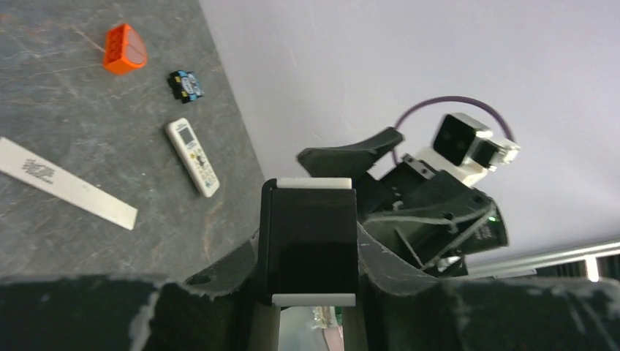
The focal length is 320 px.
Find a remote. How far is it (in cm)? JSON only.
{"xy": [181, 134], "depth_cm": 48.8}
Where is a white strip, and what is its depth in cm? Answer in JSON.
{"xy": [24, 166], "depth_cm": 28.1}
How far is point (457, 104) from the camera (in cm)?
73.9
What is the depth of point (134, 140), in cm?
42.2
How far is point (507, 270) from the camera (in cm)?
82.6
